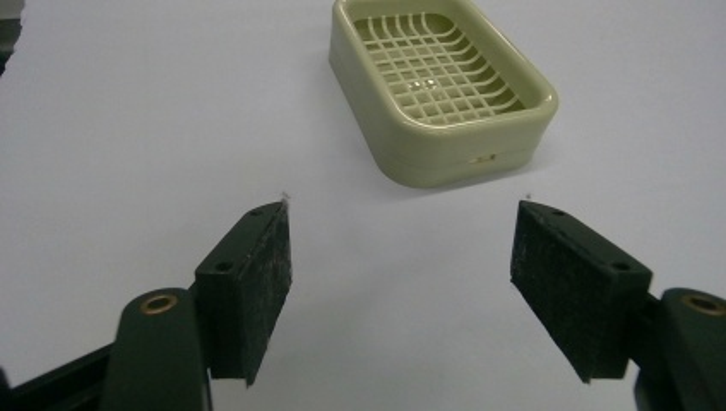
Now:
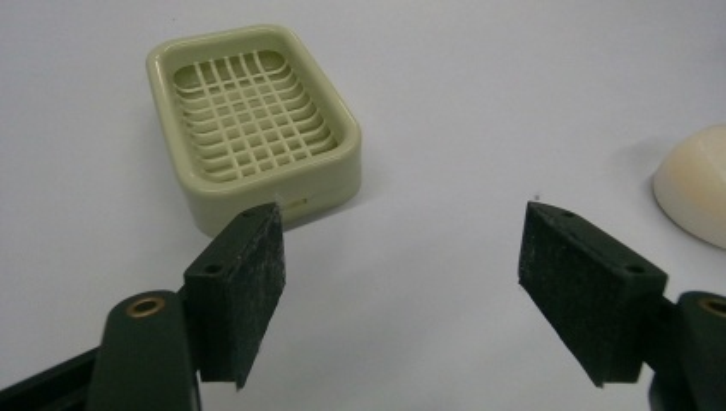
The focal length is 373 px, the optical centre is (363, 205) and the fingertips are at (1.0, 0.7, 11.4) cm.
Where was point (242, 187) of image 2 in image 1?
[452, 131]
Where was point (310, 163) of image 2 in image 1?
[509, 119]
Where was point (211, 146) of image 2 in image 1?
[397, 95]
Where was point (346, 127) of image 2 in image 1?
[541, 89]
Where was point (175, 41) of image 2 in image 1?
out of view
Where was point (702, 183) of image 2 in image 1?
out of view
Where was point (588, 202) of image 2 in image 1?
out of view
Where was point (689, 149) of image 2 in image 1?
out of view
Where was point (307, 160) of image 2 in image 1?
[499, 116]
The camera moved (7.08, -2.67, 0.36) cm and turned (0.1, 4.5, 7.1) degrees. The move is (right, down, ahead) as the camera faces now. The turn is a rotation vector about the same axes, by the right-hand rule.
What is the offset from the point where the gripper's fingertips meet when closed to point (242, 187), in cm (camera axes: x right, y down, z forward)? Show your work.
Match in image 1: (452, 131)
Lens distortion: small
With the camera's turn undone = (452, 131) rotated by (-0.1, -4.5, -7.1) degrees = (412, 124)
Shift in x = 412 − 242 = 170 px
Pixels from centre = 412 − 363 = 49 px
Depth = (focal length × move right − pixels from centre × move ahead) / shift = (373 × 7.08 − 49 × 0.36) / 170 = (2640.84 − 17.64) / 170 = 2623.2 / 170 = 15.4 cm
Right of the camera = (x − centre x) × depth / focal length = (242 − 363) × 15.4 / 373 = -5.0 cm
Down from the camera = (y − centre y) × depth / focal length = (187 − 205) × 15.4 / 373 = -0.7 cm
From the fingertips = (right, down, depth) − fingertips = (-5.0, -0.7, 15.4) − (1.0, 0.7, 11.4) = (-6.0, -1.4, 4.0) cm
Between the fingers? no
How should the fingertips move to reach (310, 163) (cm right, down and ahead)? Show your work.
Match in image 1: (509, 119)
Lens distortion: small
With the camera's turn undone = (509, 119) rotated by (-0.1, -4.5, -7.1) degrees = (465, 107)
Shift in x = 465 − 310 = 155 px
Pixels from centre = 465 − 363 = 102 px
Depth = (focal length × move right − pixels from centre × move ahead) / shift = (373 × 7.08 − 102 × 0.36) / 155 = (2640.84 − 36.72) / 155 = 2604.12 / 155 = 16.8 cm
Right of the camera = (x − centre x) × depth / focal length = (310 − 363) × 16.8 / 373 = -2.4 cm
Down from the camera = (y − centre y) × depth / focal length = (163 − 205) × 16.8 / 373 = -1.9 cm
From the fingertips = (right, down, depth) − fingertips = (-2.4, -1.9, 16.8) − (1.0, 0.7, 11.4) = (-3.4, -2.6, 5.4) cm
Between the fingers? no
